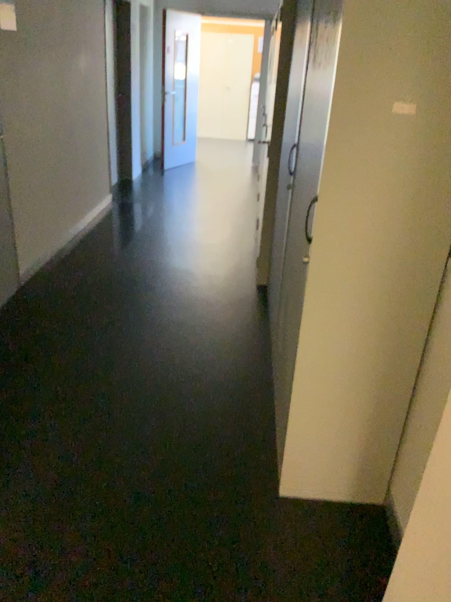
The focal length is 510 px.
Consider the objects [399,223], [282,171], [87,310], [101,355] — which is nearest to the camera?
[399,223]

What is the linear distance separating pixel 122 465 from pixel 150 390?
515 mm

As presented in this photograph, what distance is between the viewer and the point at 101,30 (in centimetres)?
466

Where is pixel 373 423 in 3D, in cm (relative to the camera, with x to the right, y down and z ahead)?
(52, 45, 175)

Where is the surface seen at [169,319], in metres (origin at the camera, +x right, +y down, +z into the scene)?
(-0.35, 0.16, 3.17)

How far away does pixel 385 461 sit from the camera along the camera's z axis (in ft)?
6.04

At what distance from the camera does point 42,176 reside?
3.59m

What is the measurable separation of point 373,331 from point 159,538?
1014mm

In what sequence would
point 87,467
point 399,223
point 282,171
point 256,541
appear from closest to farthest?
point 399,223 → point 256,541 → point 87,467 → point 282,171

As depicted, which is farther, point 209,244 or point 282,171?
point 209,244

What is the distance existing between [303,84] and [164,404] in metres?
1.55

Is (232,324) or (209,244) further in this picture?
(209,244)

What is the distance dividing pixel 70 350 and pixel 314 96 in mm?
1818

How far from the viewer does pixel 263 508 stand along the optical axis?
1.89 m

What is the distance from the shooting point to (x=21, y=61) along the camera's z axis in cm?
313

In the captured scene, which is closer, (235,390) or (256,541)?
(256,541)

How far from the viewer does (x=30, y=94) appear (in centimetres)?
330

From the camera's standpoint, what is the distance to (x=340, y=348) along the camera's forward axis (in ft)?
5.38

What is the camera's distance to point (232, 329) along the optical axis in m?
3.10

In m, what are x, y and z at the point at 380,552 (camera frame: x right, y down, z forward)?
(0.54, 0.89, 1.74)

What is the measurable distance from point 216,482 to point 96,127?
3.85 meters

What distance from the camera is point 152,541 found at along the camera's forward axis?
1.72 metres

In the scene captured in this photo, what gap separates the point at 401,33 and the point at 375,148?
282 mm
